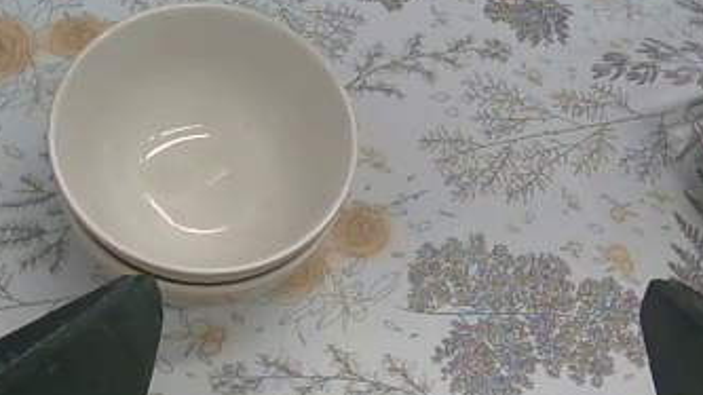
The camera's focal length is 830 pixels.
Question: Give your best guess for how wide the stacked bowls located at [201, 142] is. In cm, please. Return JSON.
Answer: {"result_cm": 11.7}

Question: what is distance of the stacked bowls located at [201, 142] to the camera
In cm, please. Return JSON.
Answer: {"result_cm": 35.9}

